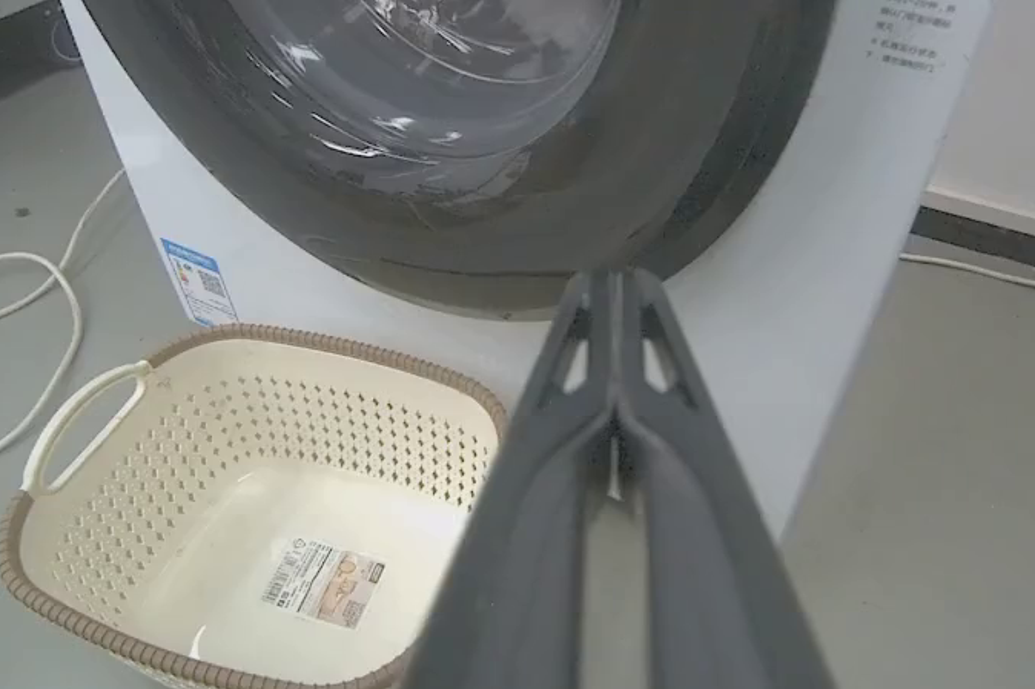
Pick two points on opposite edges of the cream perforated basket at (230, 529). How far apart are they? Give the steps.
Physical size ≈ 25.5 cm
Opposite edges: (166, 684), (312, 335)
Size in pixels = √((312 - 166)² + (684 - 335)²) = 378 px
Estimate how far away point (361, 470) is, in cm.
64.4
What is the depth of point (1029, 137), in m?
0.84
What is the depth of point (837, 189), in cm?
37.2
